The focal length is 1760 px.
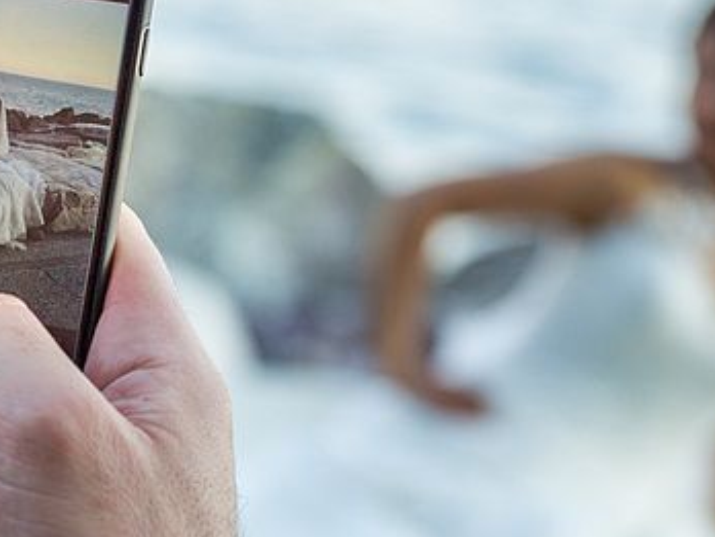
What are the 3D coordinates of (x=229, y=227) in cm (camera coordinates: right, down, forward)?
(-22, -7, 303)

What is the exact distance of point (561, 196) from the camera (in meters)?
2.07

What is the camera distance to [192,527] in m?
0.43

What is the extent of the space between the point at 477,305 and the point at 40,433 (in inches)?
103

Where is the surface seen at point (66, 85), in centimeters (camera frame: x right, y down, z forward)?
(-9, -5, 53)

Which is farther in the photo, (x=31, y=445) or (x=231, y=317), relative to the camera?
(x=231, y=317)

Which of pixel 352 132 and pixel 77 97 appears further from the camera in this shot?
pixel 352 132

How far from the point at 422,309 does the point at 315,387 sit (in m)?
0.66

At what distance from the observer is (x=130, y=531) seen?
0.42 meters

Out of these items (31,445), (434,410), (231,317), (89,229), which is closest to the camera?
(31,445)

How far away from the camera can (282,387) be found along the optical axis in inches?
108

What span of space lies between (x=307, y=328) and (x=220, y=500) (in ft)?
8.21

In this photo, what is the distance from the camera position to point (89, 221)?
0.52 metres

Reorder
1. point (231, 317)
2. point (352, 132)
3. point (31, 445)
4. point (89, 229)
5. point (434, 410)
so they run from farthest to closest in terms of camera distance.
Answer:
point (352, 132) → point (231, 317) → point (434, 410) → point (89, 229) → point (31, 445)

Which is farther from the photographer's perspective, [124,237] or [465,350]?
[465,350]

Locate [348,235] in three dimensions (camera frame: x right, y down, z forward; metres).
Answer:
(-0.02, -0.06, 3.08)

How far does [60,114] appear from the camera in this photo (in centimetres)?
53

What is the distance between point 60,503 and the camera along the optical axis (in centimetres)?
41

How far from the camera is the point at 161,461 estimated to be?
17.1 inches

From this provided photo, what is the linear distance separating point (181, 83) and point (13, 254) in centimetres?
273

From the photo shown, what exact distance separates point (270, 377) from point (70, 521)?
2384 millimetres

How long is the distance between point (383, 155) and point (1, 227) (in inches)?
104

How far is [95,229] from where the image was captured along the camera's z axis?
51 centimetres
